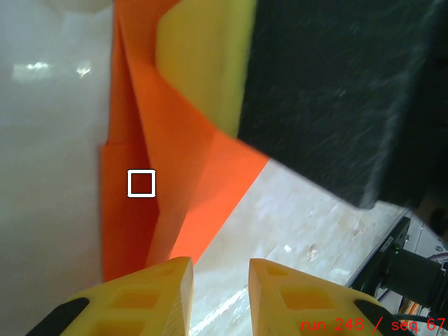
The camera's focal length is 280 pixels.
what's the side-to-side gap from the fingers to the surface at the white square 2.7 centimeters left
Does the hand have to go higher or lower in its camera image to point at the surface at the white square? Up
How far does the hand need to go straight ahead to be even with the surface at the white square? About 1.2 centimeters
